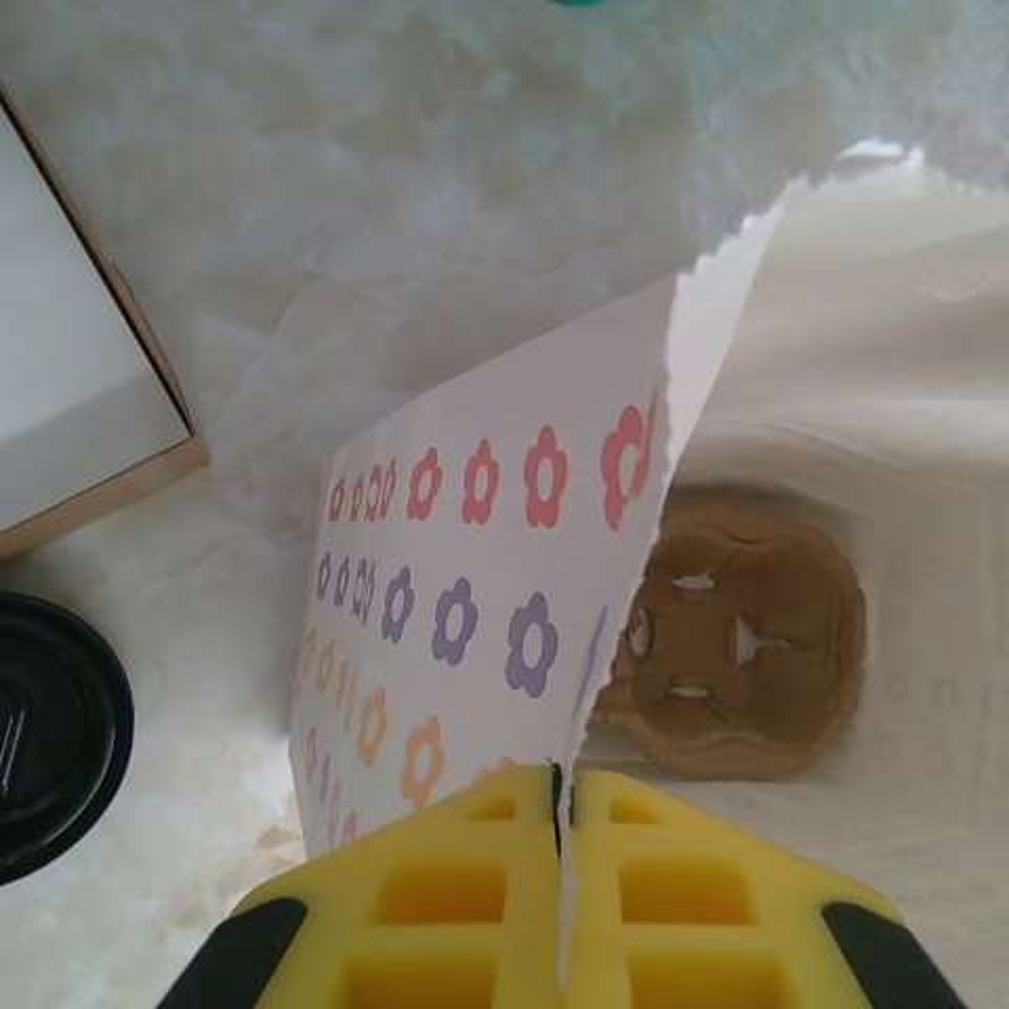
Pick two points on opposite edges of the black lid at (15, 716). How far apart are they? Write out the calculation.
Physical size ~ 8.7 cm
Edge pixels: (15, 595), (15, 877)
Size in pixels = 877 - 595 = 282 px
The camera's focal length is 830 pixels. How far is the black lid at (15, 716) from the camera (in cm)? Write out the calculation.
Distance = focal length * physical size / size in pixels = 830 * 8.7 / 282 = 25.6 cm
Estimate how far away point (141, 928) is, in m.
0.286
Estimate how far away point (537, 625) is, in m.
0.108
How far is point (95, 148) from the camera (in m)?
0.304
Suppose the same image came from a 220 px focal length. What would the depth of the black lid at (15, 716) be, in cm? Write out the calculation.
Distance = focal length * physical size / size in pixels = 220 * 8.7 / 282 = 6.8 cm
